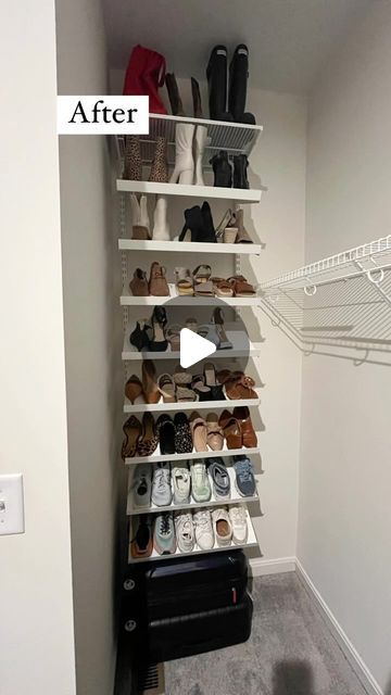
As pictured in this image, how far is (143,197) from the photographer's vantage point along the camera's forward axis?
48.5 inches

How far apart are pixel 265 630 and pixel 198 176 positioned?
1.95 meters

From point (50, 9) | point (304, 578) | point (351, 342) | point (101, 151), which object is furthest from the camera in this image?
point (304, 578)

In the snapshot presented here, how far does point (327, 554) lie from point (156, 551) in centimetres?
79

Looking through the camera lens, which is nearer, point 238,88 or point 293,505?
point 238,88

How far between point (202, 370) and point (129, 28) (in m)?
1.41

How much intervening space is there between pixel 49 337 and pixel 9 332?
0.21 feet

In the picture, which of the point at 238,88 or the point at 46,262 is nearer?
the point at 46,262

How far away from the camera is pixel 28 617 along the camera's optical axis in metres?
0.56

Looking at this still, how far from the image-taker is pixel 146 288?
1.21 metres

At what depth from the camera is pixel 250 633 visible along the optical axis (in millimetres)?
1373

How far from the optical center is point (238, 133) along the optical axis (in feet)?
4.24

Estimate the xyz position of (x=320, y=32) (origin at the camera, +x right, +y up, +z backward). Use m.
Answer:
(0.50, 1.25, -1.25)

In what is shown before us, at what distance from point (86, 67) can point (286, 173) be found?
1083mm

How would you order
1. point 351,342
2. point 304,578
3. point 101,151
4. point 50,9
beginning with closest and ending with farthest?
1. point 50,9
2. point 101,151
3. point 351,342
4. point 304,578

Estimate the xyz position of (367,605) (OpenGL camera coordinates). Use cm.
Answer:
(64, -96, -118)

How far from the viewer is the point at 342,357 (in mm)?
1332

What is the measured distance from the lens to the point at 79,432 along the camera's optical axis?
2.23ft

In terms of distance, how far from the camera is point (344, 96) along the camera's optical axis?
129 centimetres

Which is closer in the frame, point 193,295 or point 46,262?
point 46,262

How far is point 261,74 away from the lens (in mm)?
1445

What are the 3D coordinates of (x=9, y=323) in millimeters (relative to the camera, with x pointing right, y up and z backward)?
(-307, 40, -521)

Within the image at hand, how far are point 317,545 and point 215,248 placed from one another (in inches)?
58.1
